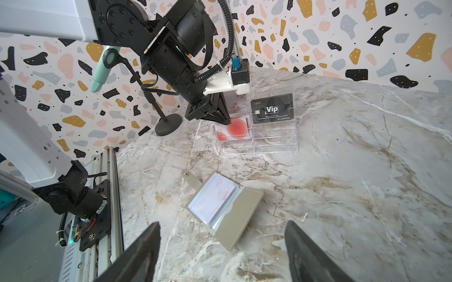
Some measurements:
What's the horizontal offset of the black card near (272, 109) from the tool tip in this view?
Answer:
Right by 11.3 cm.
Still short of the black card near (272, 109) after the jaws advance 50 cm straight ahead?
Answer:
No.
